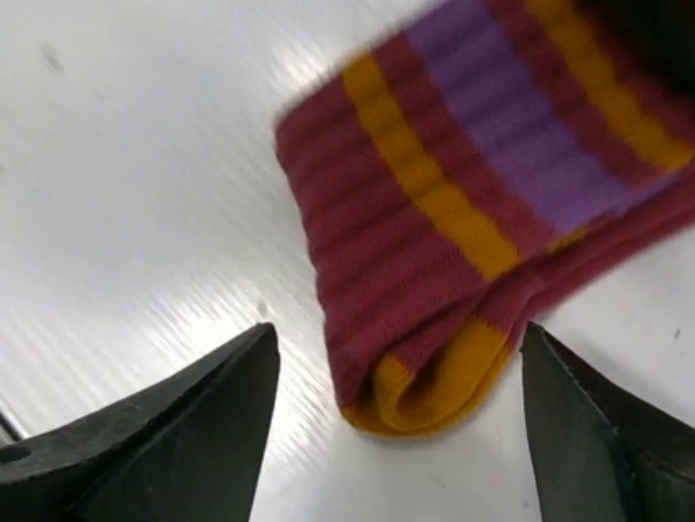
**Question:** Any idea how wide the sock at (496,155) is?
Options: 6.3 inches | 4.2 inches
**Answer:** 4.2 inches

